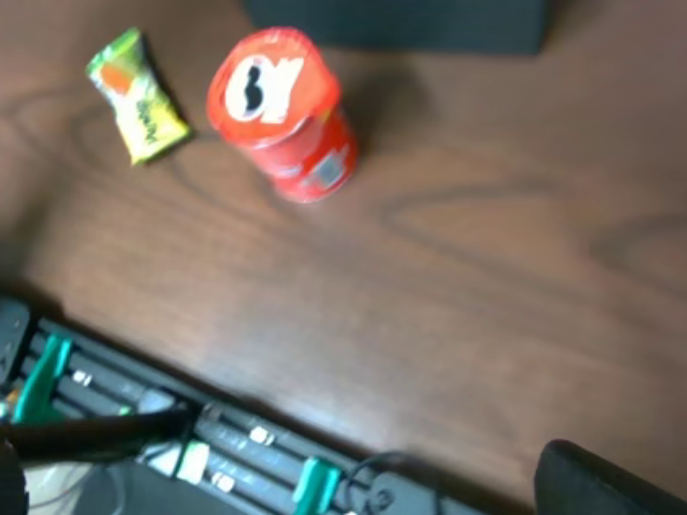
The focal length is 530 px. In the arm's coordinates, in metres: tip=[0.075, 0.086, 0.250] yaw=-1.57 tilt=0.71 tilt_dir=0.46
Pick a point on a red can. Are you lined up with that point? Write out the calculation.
Red can: pixel (275, 112)
Going straight down, the gripper lands at: (421, 421)
Error right in the picture ≈ -0.062 m
Error up in the picture ≈ 0.173 m
Picture right, in the arm's axes = (cos(yaw), sin(yaw)) = (cos(-1.57), sin(-1.57)) = (0.001, -1.000)
Picture up, in the arm's axes = (-sin(yaw), cos(yaw)) = (1.000, 0.001)
Move = error right × picture right + error up × picture up = -0.062 × (0.001, -1.000) + 0.173 × (1.000, 0.001) = (0.173, 0.062) m
New position = tip + move = (0.075, 0.086) + (0.173, 0.062) = (0.248, 0.148) m
Distance to move = √(0.173² + 0.062²) = 0.184 m
Lined up (within 0.02 m)? 0.184 ≥ 0.02, so no
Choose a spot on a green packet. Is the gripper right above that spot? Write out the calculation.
Green packet: pixel (153, 129)
Going straight down, the gripper lands at: (421, 421)
Error right in the picture ≈ -0.199 m
Error up in the picture ≈ 0.228 m
Picture right, in the arm's axes = (cos(yaw), sin(yaw)) = (cos(-1.57), sin(-1.57)) = (0.001, -1.000)
Picture up, in the arm's axes = (-sin(yaw), cos(yaw)) = (1.000, 0.001)
Move = error right × picture right + error up × picture up = -0.199 × (0.001, -1.000) + 0.228 × (1.000, 0.001) = (0.228, 0.199) m
New position = tip + move = (0.075, 0.086) + (0.228, 0.199) = (0.303, 0.285) m
Distance to move = √(0.228² + 0.199²) = 0.303 m
Lined up (within 0.02 m)? 0.303 ≥ 0.02, so no
